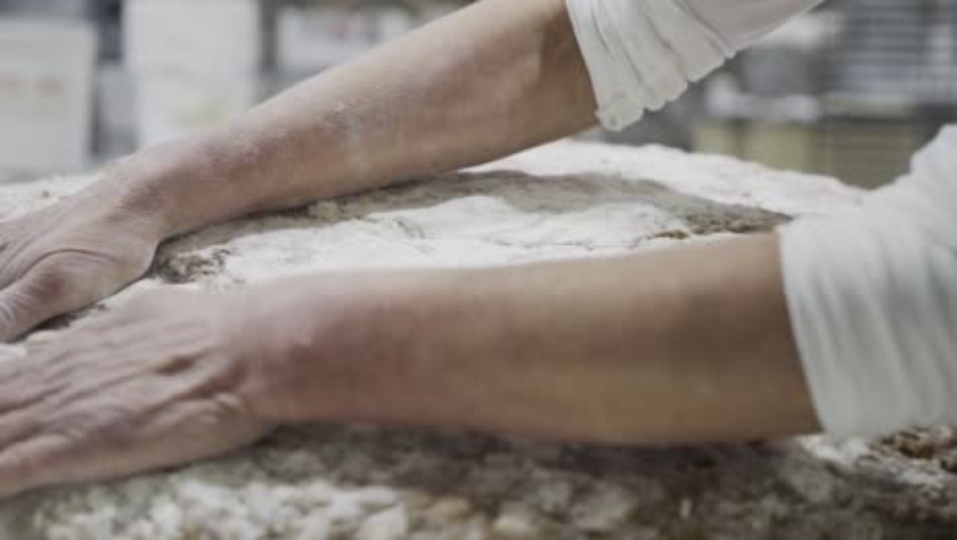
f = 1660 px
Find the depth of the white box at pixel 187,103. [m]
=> 3.84 m.
